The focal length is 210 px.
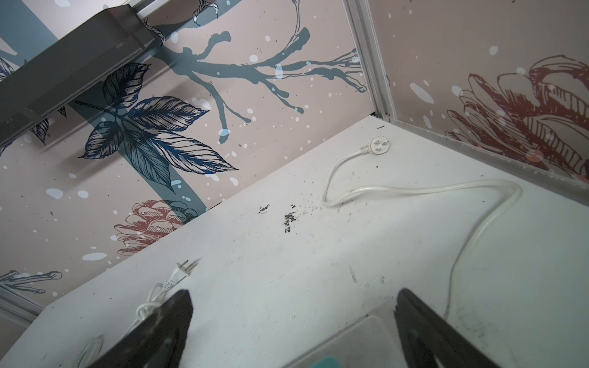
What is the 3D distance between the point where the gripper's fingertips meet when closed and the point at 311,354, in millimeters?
160

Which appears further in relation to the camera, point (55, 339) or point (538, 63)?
point (55, 339)

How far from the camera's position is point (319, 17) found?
475 millimetres

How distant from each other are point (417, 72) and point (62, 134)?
2.618ft

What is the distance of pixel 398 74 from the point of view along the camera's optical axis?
456 millimetres

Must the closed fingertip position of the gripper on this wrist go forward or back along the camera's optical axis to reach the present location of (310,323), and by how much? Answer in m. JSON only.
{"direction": "forward", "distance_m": 0.134}

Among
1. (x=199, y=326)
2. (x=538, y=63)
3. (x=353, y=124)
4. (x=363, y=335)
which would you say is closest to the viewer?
(x=363, y=335)

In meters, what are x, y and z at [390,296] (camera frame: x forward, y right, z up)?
(0.211, 0.099, -0.111)

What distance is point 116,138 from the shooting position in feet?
1.686

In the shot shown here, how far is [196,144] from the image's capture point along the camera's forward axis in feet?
1.809

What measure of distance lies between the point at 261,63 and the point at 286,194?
0.302m

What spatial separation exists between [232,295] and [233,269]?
49 millimetres

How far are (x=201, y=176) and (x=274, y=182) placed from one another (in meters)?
0.223

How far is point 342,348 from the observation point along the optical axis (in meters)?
0.197

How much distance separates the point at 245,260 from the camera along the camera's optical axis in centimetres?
36.0

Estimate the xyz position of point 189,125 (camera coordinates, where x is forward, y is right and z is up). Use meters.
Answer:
(0.530, -0.269, 0.133)

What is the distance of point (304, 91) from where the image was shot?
0.538 metres

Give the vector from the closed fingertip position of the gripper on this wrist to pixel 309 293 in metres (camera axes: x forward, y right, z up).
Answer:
(0.162, 0.020, -0.081)

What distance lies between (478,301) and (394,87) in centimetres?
45.5

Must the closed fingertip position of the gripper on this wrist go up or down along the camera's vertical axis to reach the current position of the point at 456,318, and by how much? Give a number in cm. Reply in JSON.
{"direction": "down", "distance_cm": 5.9}

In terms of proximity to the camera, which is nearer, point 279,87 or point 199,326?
point 199,326

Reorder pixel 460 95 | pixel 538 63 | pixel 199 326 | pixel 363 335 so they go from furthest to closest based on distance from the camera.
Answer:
pixel 460 95, pixel 199 326, pixel 538 63, pixel 363 335

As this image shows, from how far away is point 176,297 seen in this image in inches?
3.33

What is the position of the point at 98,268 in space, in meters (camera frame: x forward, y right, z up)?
(0.639, -0.606, -0.255)

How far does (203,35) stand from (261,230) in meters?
0.420

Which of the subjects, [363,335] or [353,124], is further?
[353,124]

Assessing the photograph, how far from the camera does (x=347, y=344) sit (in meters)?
0.198
